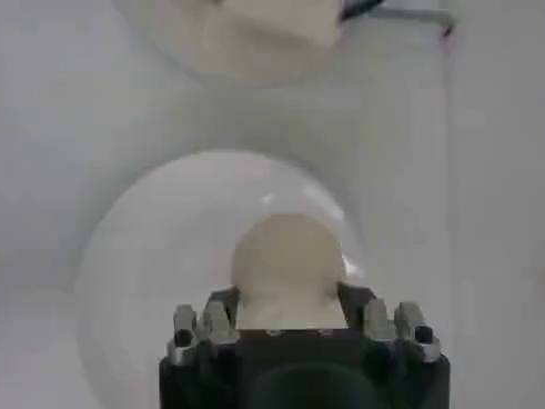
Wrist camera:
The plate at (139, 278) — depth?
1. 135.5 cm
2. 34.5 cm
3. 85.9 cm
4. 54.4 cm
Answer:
2.
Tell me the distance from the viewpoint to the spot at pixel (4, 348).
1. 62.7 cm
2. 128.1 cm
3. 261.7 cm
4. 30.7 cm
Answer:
4.
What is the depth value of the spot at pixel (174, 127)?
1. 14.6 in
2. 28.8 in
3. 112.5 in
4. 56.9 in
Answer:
1.
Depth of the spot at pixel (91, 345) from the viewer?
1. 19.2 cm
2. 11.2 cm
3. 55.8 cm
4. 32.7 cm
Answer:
4.
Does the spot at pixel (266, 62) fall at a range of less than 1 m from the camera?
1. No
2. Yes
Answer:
2.
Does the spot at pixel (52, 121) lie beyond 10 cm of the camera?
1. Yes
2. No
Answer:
1.
